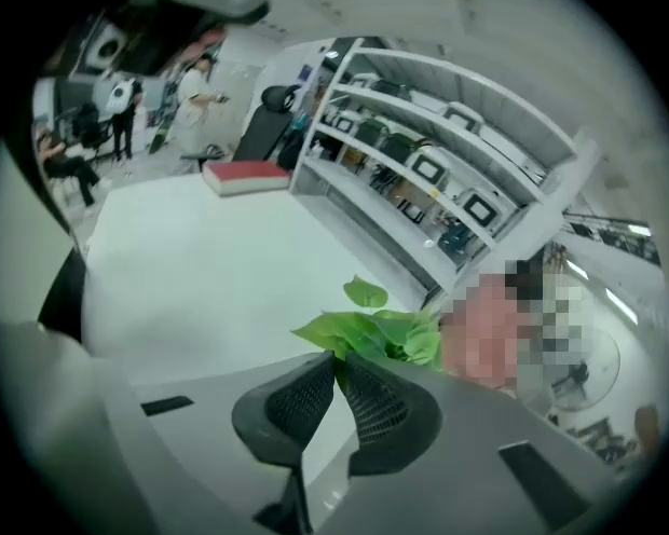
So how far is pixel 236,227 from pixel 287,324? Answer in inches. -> 10.6 in
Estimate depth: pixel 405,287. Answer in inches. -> 62.7 in
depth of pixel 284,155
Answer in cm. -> 201.0 cm
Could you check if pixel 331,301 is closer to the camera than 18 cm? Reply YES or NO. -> NO
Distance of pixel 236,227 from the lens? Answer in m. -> 0.360 m
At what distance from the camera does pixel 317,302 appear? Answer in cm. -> 31.4 cm
